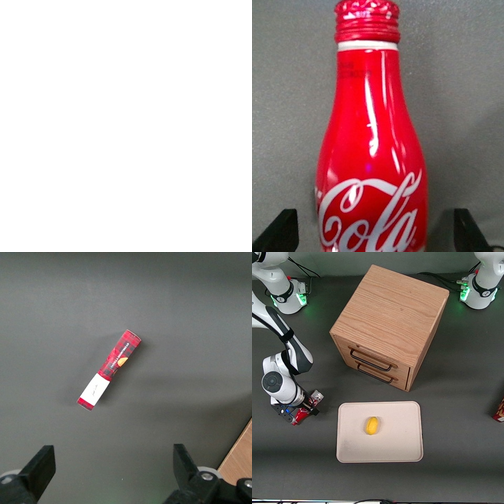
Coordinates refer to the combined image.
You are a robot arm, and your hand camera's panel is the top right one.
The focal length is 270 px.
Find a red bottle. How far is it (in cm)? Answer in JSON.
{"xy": [372, 185], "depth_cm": 10.1}
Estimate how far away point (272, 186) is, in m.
0.156
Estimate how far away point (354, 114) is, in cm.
10.6
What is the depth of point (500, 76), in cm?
14.4
